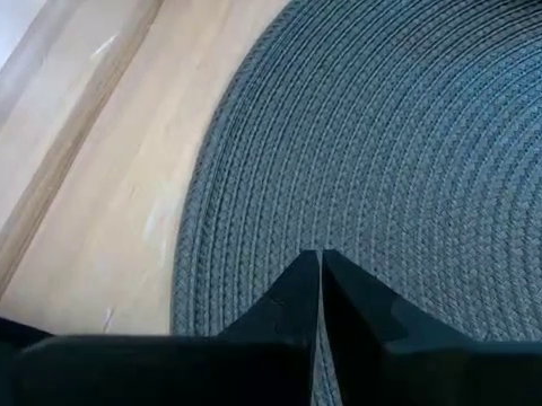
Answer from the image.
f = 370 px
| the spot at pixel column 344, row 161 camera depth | 14 centimeters |
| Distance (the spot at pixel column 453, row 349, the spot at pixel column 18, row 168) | 17 centimeters |
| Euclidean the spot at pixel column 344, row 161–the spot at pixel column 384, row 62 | 5 centimeters |
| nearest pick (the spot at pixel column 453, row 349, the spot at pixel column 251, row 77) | The spot at pixel column 453, row 349 |
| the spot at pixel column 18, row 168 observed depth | 15 centimeters |
